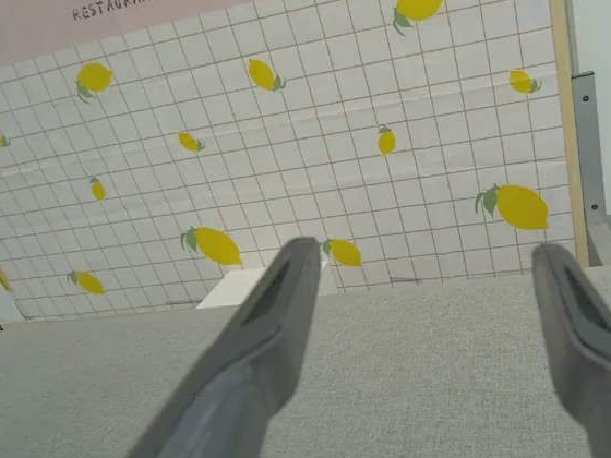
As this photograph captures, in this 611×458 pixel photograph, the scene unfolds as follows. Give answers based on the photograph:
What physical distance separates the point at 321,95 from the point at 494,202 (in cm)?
34.3

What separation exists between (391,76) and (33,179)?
77.8 cm

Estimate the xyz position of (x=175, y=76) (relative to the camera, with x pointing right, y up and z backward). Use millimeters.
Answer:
(-221, 266, -979)

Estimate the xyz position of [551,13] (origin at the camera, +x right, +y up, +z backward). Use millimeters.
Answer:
(353, 312, -715)

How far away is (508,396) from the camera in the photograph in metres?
0.28

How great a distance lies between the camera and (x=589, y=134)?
91.8 cm

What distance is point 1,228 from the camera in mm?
1294

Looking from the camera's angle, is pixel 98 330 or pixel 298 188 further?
pixel 298 188

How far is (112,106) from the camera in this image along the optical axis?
105.0cm

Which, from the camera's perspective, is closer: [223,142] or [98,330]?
[98,330]

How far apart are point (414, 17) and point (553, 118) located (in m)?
0.27

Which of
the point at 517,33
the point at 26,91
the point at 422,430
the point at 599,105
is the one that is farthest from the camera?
the point at 26,91

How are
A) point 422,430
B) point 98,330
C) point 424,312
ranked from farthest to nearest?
point 98,330 → point 424,312 → point 422,430

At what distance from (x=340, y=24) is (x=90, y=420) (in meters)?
0.66

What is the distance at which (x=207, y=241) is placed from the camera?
1121mm

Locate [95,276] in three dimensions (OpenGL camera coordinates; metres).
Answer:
(-0.446, -0.102, -1.271)

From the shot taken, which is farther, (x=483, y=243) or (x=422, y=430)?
(x=483, y=243)

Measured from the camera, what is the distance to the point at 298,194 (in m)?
1.00

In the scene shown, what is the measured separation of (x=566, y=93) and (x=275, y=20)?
47.4 centimetres

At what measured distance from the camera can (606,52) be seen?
0.86 meters

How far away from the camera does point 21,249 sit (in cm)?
130.5

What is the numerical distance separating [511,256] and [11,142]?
0.99 meters

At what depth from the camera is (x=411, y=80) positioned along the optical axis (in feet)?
2.74
